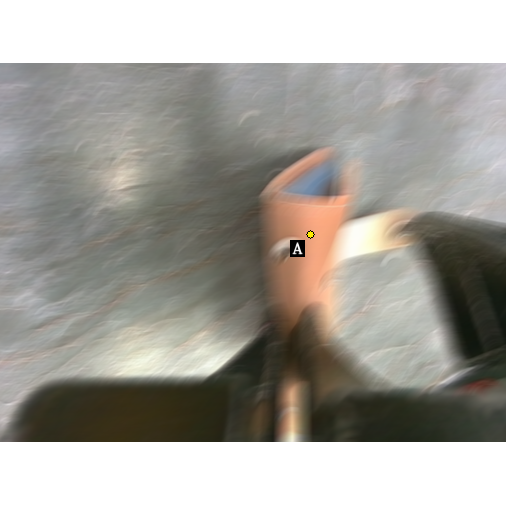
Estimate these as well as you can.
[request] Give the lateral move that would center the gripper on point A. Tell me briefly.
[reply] My estimate is 0.6 centimetres to the right.
